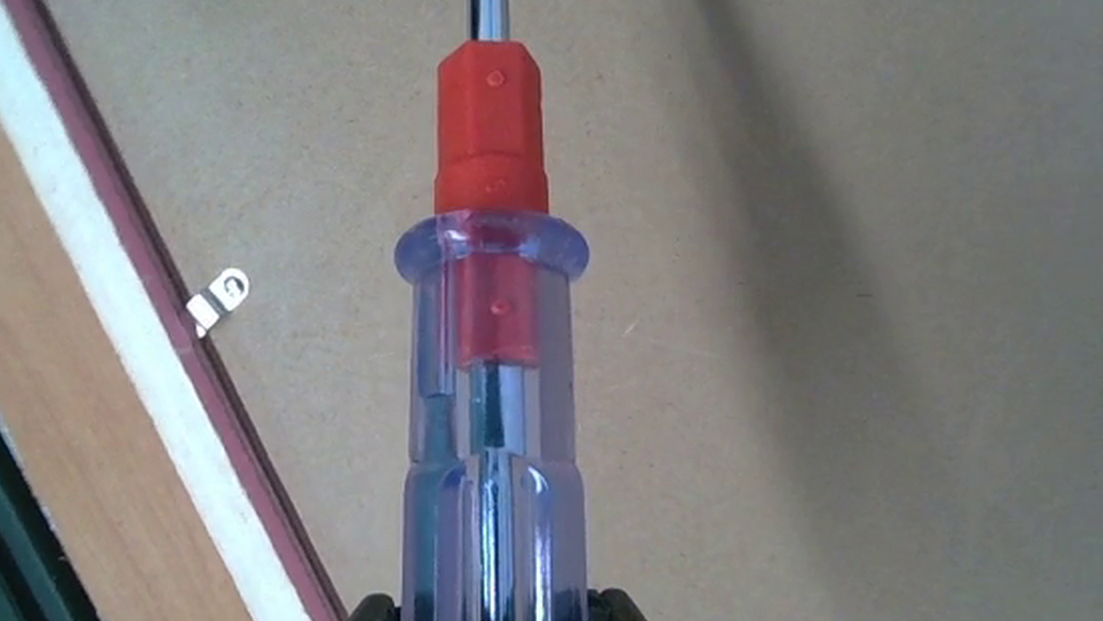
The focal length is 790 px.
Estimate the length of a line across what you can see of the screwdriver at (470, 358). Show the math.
Real size ~ 1.9 cm
Opposite edges: (413, 358), (571, 358)
Size in the image = 571 - 413 = 158 px
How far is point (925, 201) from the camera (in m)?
0.166
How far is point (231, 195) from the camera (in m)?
0.192
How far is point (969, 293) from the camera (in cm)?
16.8
